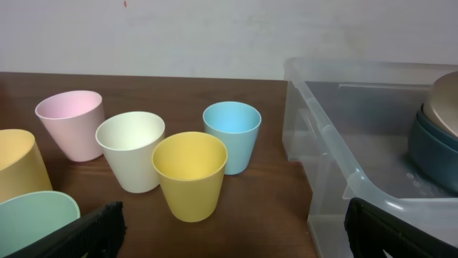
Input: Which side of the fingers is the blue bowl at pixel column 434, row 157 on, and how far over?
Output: Right: 27.2 cm
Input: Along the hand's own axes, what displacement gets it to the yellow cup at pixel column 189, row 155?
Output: Left: 4.8 cm / down: 7.8 cm / forward: 16.6 cm
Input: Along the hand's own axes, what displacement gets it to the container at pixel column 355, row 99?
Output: Right: 20.3 cm / down: 5.0 cm / forward: 28.8 cm
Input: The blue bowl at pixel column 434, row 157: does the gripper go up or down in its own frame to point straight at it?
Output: Down
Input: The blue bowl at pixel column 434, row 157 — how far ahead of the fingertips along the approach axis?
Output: 18.8 cm
